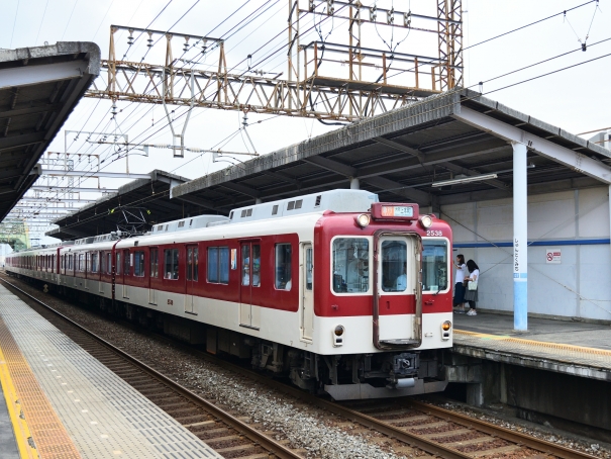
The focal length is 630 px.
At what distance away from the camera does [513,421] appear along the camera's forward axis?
8605 millimetres

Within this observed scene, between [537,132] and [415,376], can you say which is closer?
[415,376]

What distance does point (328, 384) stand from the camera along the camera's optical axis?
8.63 meters

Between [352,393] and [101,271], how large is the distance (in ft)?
49.6

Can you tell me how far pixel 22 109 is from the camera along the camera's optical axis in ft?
44.5

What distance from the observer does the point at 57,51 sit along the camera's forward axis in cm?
1086

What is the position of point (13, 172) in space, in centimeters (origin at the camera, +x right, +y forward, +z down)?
(-1059, 2299, -207)

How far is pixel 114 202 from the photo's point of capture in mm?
31712

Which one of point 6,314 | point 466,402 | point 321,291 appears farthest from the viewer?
point 6,314

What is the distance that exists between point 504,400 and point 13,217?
50895 mm

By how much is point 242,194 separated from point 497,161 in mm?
9452

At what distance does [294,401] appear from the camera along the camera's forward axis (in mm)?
9163

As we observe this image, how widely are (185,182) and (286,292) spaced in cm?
1576

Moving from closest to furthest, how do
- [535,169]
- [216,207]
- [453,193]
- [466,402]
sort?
1. [466,402]
2. [535,169]
3. [453,193]
4. [216,207]

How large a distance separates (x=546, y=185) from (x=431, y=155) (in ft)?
8.51

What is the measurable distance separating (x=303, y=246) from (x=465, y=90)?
4074 millimetres

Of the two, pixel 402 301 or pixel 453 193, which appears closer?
pixel 402 301

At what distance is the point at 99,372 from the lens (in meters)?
10.7

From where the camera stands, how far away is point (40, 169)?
76.7 feet

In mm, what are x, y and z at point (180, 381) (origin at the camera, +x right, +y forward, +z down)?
(-2123, 10749, 2577)

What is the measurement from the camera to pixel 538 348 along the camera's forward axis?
9350mm

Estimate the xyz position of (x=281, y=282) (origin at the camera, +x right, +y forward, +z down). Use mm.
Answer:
(-353, 9249, 773)

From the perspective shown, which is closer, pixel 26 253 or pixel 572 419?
pixel 572 419
